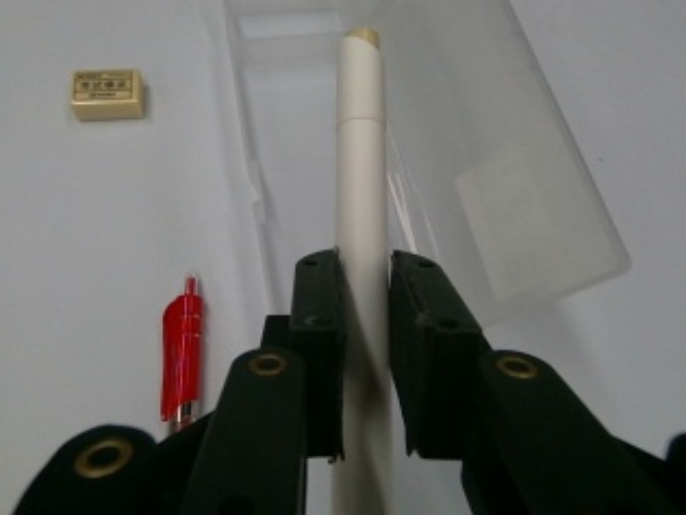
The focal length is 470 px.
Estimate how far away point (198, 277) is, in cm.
21.2
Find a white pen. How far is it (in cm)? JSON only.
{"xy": [359, 157], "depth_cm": 9.1}
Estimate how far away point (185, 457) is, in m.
0.062
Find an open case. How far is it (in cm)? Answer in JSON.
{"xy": [463, 133], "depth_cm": 19.4}
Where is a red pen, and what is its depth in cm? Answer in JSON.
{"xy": [181, 357], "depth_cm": 18.9}
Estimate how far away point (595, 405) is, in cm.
20.5
